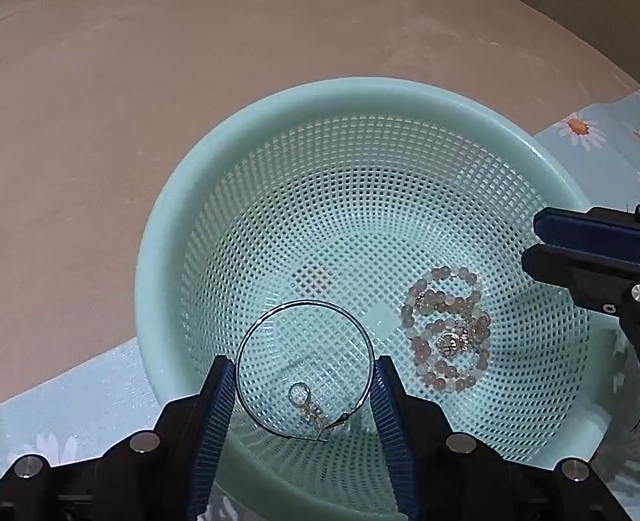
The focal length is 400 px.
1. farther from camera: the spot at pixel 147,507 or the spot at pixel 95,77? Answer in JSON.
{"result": "spot at pixel 95,77"}
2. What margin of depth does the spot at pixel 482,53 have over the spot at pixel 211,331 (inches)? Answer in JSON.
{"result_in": 7.9}
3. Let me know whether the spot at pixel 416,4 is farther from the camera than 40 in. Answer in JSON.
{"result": false}
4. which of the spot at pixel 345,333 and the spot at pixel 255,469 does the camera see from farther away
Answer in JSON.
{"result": "spot at pixel 345,333"}
